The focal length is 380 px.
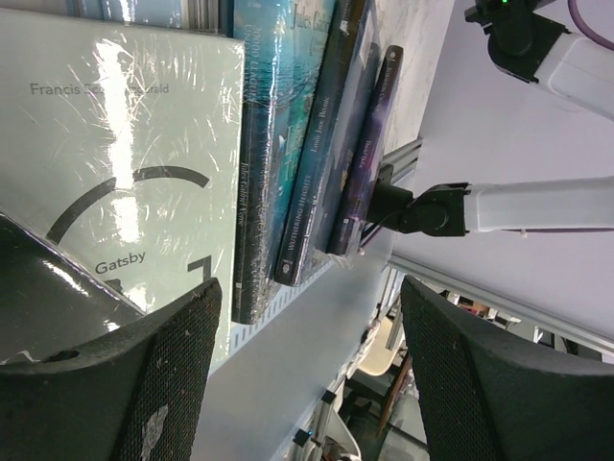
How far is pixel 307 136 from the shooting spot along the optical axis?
261 millimetres

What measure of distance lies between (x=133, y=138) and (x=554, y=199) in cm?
44.2

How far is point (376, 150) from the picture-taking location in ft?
1.182

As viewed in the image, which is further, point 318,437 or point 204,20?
point 318,437

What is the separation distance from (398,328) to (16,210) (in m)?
1.499

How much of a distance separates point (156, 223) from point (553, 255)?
79.3 cm

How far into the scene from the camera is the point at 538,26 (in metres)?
0.396

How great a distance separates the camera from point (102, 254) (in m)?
0.167

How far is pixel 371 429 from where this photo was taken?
4.052 metres

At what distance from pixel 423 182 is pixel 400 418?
4.042m

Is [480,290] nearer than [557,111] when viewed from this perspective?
No

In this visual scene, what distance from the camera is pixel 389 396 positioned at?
3.647m

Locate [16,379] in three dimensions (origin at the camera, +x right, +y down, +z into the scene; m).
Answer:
(-0.038, 0.019, 0.048)

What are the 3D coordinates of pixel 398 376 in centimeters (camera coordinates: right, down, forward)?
(83.0, 138.6, 361.5)

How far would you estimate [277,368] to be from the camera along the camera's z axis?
498 mm

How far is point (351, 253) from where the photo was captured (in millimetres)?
384

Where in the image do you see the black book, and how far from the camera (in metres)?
[49,299], 0.143 metres

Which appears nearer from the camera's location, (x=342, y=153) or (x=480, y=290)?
(x=342, y=153)
